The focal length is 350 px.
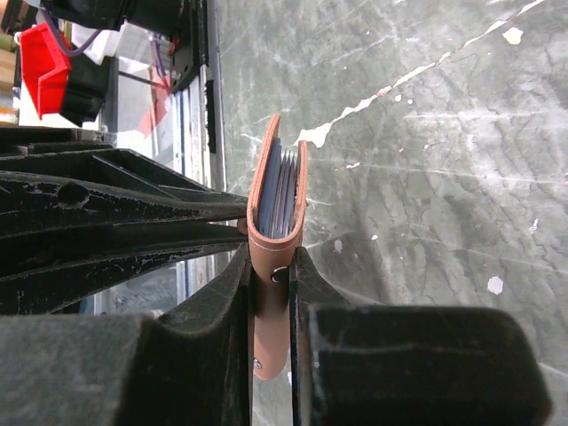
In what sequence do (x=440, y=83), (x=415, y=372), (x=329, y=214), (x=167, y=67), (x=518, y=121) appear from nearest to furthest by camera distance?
(x=415, y=372)
(x=518, y=121)
(x=440, y=83)
(x=329, y=214)
(x=167, y=67)

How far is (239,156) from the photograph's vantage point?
0.33 metres

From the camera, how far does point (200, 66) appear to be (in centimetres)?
40.9

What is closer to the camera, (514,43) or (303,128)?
(514,43)

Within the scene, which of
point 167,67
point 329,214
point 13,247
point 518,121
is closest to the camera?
point 13,247

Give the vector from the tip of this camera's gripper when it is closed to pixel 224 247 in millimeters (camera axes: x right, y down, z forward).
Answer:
(-27, 0, 12)

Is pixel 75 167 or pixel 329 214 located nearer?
pixel 75 167

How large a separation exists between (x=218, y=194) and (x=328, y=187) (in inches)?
3.93

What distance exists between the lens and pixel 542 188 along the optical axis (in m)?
0.14

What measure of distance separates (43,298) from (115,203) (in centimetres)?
4.2

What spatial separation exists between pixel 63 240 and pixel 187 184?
54 millimetres

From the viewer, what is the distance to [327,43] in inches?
9.76

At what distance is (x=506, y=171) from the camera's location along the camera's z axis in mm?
154

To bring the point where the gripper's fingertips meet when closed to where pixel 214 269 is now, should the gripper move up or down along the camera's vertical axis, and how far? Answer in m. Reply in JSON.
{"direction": "down", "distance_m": 0.042}

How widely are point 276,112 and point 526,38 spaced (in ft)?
0.59

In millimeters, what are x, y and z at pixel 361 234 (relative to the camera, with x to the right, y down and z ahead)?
(43, 15, 213)

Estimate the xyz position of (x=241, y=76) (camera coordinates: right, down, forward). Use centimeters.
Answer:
(-4.7, -13.0, 33.7)

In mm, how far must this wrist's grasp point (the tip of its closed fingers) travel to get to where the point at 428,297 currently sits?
83

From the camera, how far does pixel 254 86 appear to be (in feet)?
1.04

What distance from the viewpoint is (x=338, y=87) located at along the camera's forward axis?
9.32 inches

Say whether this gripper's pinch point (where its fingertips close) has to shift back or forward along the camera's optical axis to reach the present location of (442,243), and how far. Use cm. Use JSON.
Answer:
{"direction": "forward", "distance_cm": 2.4}

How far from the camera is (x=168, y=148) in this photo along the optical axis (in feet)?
1.59

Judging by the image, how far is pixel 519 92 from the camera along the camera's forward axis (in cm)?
15.2

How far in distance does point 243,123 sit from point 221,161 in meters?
0.05

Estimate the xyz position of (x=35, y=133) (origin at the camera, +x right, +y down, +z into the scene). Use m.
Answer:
(-0.110, -0.033, 0.149)

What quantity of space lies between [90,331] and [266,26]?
0.33 meters

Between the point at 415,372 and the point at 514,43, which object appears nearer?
the point at 415,372
